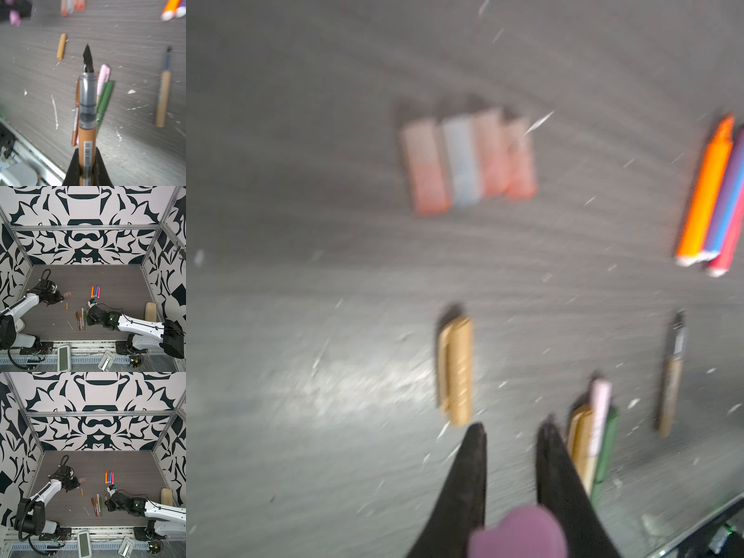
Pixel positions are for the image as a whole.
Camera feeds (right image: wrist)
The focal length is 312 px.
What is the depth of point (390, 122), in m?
0.139
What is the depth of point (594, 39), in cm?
18.7
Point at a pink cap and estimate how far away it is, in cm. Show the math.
Position in the image: (515, 532)
Edge pixels: (476, 531), (563, 531)
Span in pixels = 563 - 476 = 87 px
Actual span ≈ 1.6 cm
Depth = focal length * actual span / span in pixels = 312 * 1.6 / 87 = 5.7 cm
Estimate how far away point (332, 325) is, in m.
0.142
